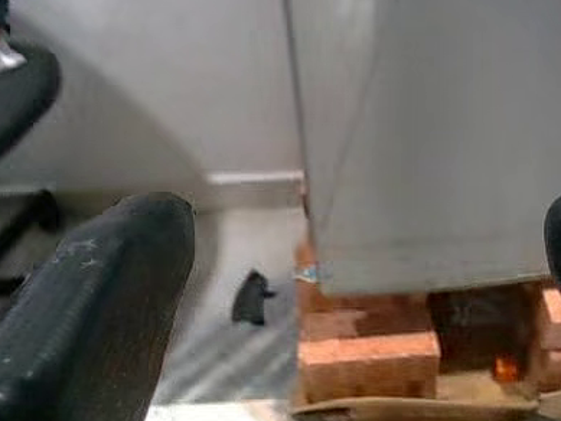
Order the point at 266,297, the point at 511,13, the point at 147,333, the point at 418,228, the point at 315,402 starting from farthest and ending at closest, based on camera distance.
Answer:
the point at 266,297
the point at 315,402
the point at 418,228
the point at 511,13
the point at 147,333

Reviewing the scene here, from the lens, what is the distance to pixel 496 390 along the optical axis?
2.868 feet

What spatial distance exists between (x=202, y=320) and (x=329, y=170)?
51.4 centimetres

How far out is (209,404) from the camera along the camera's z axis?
0.945 meters

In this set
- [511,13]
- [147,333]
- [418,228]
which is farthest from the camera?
[418,228]

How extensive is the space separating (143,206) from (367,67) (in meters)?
0.519

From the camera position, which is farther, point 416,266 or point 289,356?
point 289,356

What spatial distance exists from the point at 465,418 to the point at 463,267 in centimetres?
24.7

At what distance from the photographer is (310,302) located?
88.7 centimetres

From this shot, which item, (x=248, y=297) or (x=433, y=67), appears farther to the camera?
(x=248, y=297)

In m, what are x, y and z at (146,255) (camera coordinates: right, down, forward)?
(-0.018, 0.006, 0.080)

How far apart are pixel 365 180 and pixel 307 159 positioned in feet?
0.239

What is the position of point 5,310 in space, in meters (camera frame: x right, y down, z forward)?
(-0.031, 0.011, 0.069)

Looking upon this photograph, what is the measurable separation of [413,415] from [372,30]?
572mm

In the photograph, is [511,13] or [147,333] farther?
[511,13]

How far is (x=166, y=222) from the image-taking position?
3.56 inches

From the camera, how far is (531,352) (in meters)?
0.833

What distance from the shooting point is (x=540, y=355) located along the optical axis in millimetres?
804

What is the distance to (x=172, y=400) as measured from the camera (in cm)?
96.1

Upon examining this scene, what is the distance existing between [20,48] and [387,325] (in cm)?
69.7

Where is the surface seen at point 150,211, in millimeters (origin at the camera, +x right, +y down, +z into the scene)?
(-19, 0, 90)

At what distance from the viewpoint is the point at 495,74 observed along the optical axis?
1.900ft

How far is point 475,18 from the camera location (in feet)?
1.781
